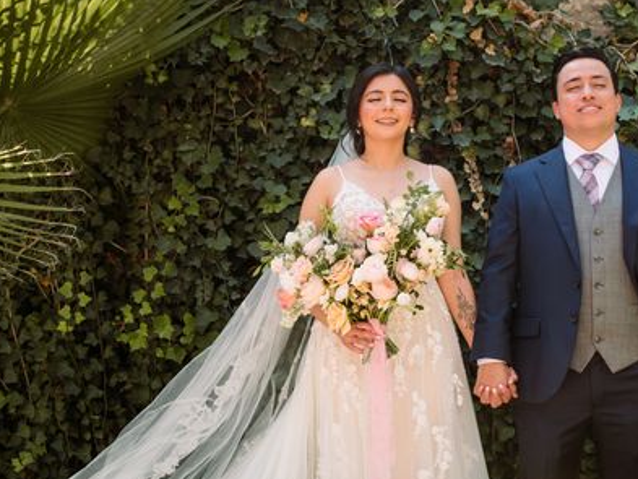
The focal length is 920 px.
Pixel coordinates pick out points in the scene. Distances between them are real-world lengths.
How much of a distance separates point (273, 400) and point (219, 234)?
91cm

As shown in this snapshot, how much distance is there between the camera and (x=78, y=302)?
4.19 metres

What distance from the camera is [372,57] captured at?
393 centimetres

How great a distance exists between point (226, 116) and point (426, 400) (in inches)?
63.4

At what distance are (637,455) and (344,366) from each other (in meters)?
0.99

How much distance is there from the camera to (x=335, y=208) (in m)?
3.33

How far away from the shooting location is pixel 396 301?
2984 mm

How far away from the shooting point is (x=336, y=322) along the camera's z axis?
9.78 ft

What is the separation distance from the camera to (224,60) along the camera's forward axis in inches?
160

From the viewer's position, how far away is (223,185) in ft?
13.3

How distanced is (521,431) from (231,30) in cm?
211

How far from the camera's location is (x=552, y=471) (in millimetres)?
2972

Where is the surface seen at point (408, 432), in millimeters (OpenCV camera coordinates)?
(311, 675, 3232)

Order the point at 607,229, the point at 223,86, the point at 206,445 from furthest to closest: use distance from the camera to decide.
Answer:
the point at 223,86 → the point at 206,445 → the point at 607,229

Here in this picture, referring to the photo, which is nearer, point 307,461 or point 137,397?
point 307,461

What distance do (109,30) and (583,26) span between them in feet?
6.51

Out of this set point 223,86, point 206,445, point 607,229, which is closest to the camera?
point 607,229

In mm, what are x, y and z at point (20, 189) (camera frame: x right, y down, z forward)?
(-948, -159, 2864)

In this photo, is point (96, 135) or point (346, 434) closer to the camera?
point (346, 434)

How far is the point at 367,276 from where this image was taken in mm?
2905

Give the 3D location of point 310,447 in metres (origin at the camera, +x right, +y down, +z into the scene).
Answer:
(-0.03, 0.73, 3.24)

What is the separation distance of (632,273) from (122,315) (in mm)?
2297

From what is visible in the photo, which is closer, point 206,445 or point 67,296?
point 206,445
